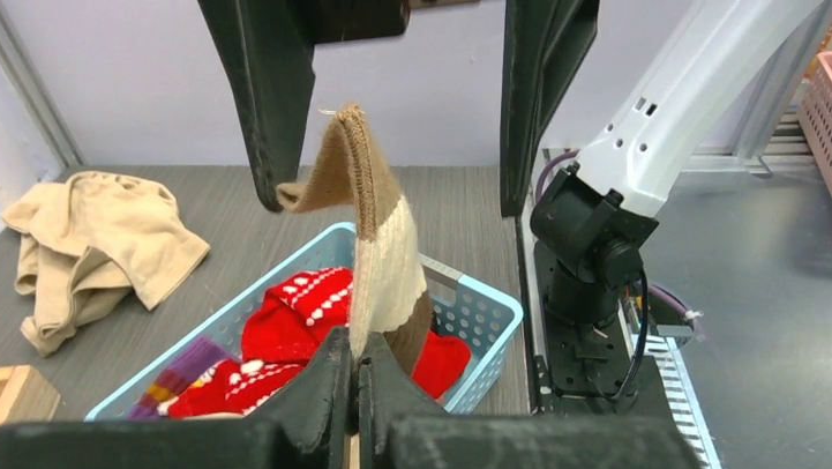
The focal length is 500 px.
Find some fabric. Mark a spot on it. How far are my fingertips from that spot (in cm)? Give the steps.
Where the fingertips would meet: at (353, 340), depth ≈ 14.9 cm
Fabric: at (109, 245), depth ≈ 55.2 cm
Forward = object depth − fingertip depth = 55.2 − 14.9 = 40.3 cm
Right of the fingertips ≈ -27.9 cm
Down from the fingertips ≈ -5.7 cm
Straight-line distance = √(forward² + right² + down²) = √(40.3² + (-27.9)² + (-5.7)²) = 49.3 cm
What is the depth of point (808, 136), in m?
0.659
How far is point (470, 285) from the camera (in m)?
0.424
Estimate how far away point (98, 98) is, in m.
0.762
